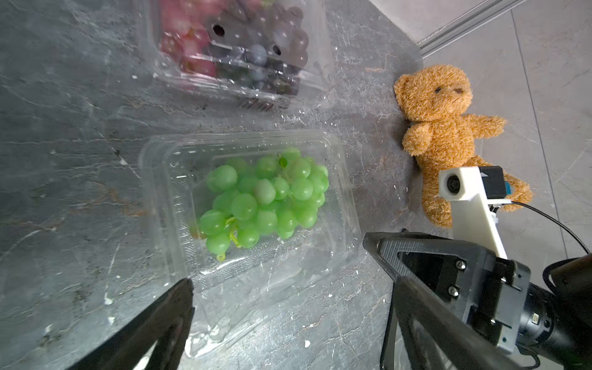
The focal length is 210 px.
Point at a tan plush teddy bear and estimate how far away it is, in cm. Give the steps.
Pixel: (434, 95)
Edges: (412, 155), (503, 126)
Apparent size = √((503 − 412)² + (155 − 126)²) = 96 px
True size ≈ 19.5 cm
Depth = focal length × true size ÷ apparent size = 210 × 19.5 ÷ 96 = 42.7 cm
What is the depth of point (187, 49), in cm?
16.4
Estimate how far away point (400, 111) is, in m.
0.453
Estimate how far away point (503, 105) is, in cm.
49.2
